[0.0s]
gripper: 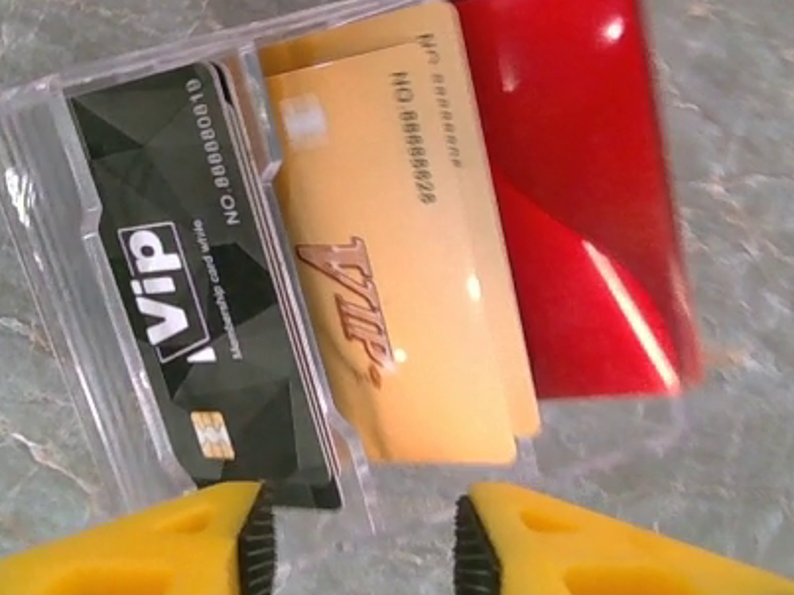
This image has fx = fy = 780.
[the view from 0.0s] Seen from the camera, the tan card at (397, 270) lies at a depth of 150 millimetres.
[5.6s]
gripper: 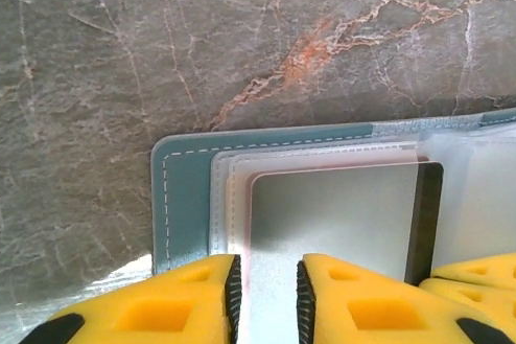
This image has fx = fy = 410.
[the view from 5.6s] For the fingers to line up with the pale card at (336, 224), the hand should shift 18 millimetres right.
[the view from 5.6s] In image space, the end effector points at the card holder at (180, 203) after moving up.
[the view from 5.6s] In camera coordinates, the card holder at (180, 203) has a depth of 98 millimetres.
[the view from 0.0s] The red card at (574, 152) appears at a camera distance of 147 millimetres.
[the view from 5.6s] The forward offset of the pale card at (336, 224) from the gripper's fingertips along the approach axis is 19 millimetres.
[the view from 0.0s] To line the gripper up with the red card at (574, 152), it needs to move 39 millimetres right.
